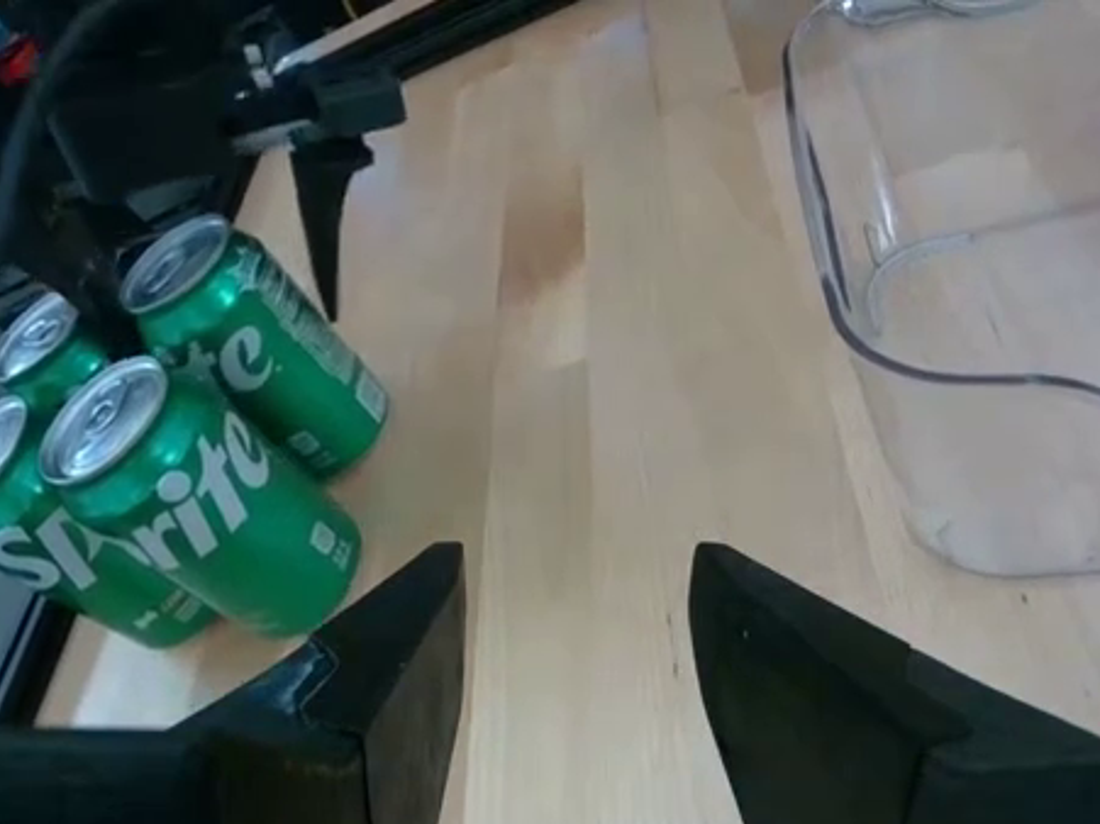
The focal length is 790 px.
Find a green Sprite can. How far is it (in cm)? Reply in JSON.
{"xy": [215, 303], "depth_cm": 31.1}
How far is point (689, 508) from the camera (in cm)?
28.7
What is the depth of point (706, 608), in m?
0.10
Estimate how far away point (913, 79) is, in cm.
36.6
